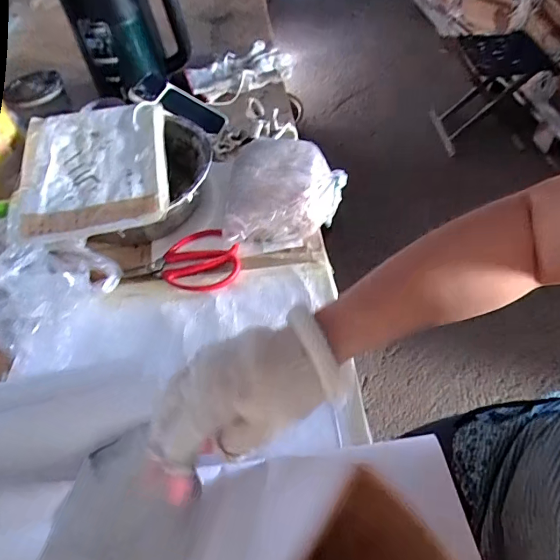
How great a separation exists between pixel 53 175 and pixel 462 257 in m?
0.470

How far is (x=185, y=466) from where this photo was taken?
26.7 centimetres

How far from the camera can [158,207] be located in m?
0.475

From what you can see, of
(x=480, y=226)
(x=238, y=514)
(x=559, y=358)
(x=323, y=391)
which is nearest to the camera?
(x=323, y=391)

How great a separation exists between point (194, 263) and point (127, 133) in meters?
0.208

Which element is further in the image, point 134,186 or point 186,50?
point 186,50

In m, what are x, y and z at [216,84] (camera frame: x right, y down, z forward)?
(-0.115, -0.353, 0.755)

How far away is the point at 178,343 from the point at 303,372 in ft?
0.780

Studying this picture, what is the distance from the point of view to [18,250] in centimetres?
42.5

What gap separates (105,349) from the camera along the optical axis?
0.459 metres

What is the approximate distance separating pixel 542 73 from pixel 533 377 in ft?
4.620

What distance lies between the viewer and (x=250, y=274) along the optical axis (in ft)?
1.664

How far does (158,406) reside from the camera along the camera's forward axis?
0.304m

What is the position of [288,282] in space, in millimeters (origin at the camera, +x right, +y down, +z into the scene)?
(10, 3, 497)

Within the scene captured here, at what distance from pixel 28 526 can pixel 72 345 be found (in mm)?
184

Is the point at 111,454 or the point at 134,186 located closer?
the point at 111,454

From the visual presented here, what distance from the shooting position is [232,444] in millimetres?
273

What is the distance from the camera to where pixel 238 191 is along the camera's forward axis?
1.684 ft

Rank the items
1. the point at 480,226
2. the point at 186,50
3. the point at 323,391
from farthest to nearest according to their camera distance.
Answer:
1. the point at 186,50
2. the point at 480,226
3. the point at 323,391

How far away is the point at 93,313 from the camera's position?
1.555 feet

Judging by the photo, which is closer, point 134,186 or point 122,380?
point 122,380

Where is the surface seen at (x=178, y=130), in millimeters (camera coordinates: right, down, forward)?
(-147, -216, 602)

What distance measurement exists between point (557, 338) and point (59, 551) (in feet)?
3.745
